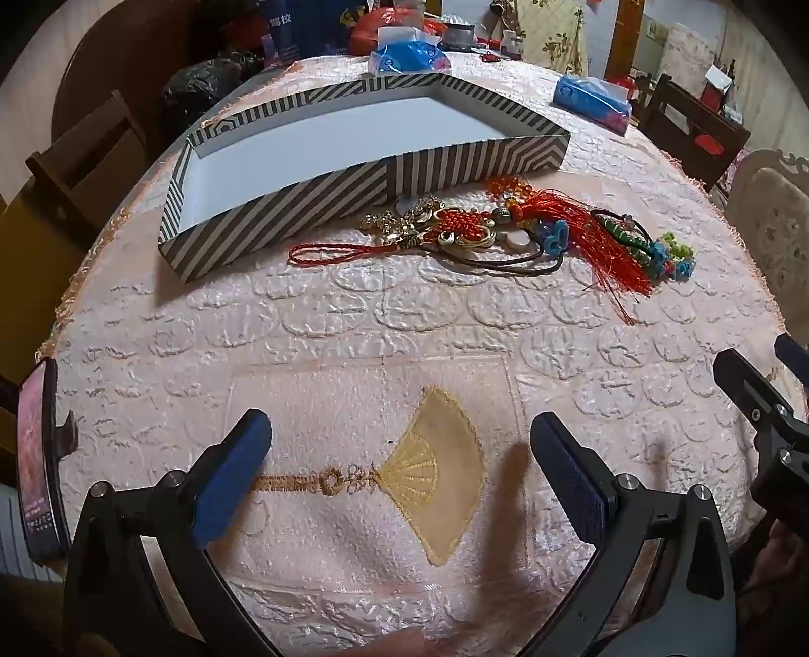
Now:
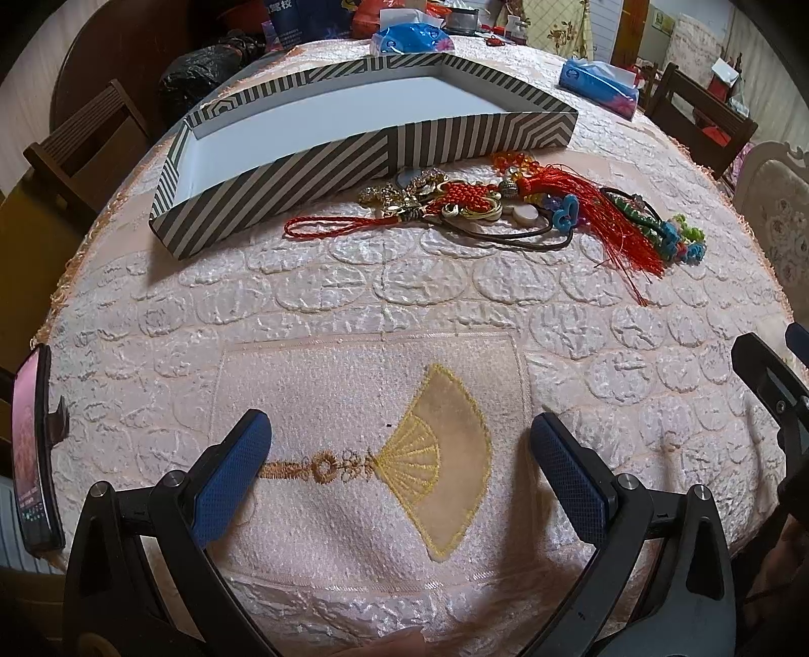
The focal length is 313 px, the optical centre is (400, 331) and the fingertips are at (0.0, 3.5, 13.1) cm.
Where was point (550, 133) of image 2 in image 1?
[543, 156]
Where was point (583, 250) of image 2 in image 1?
[572, 273]
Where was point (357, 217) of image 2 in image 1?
[358, 244]
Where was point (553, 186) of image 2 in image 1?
[544, 212]
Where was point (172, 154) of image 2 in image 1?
[177, 174]
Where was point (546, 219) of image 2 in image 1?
[538, 244]
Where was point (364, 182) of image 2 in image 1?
[364, 209]
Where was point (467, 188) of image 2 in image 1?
[462, 216]
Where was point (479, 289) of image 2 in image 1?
[473, 314]
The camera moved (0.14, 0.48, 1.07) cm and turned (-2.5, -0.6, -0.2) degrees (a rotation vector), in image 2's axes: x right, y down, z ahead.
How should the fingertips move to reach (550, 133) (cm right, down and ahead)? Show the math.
In image 1: (543, 156)
Lens distortion: too large to triangulate
Estimated depth ≈ 19.5 cm
Right of the camera ≈ 12.2 cm
Down from the camera ≈ -16.1 cm
From the fingertips = (right, down, depth) − fingertips = (12.2, -16.1, 19.5) − (0.0, 3.5, 13.1) = (12.2, -19.6, 6.4) cm
Between the fingers? no
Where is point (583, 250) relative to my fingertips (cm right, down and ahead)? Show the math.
In image 1: (572, 273)
Lens distortion: too large to triangulate
Estimated depth ≈ 15.4 cm
Right of the camera ≈ 10.6 cm
Down from the camera ≈ -4.7 cm
From the fingertips = (right, down, depth) − fingertips = (10.6, -4.7, 15.4) − (0.0, 3.5, 13.1) = (10.6, -8.2, 2.3) cm
Between the fingers? no
